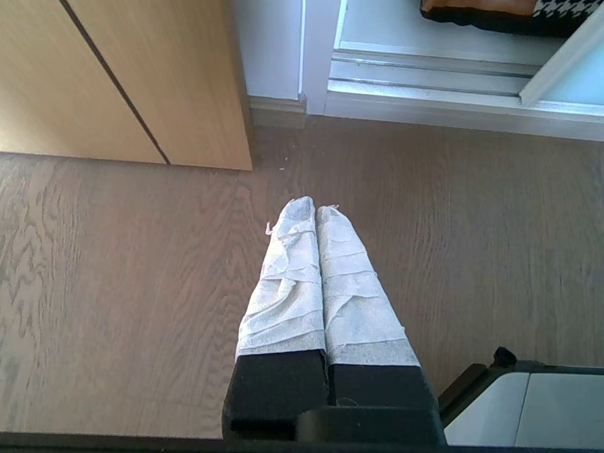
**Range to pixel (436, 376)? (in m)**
The depth is 0.714 m.

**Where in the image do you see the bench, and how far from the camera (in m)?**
This photo doesn't show any bench.

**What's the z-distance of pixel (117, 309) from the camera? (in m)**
Around 0.712 m.

